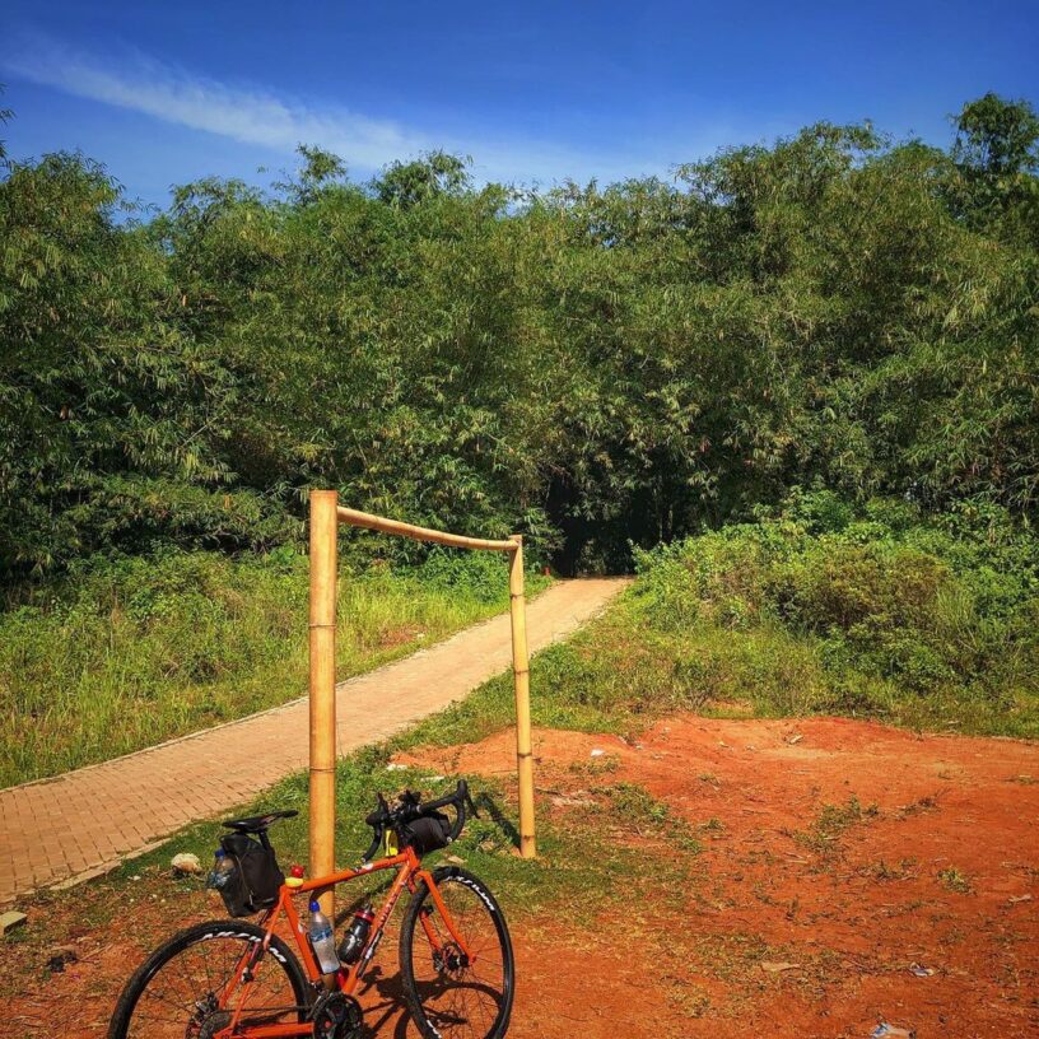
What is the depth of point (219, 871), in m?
2.928
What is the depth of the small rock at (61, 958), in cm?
439.8
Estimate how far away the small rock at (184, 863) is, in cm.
544.5
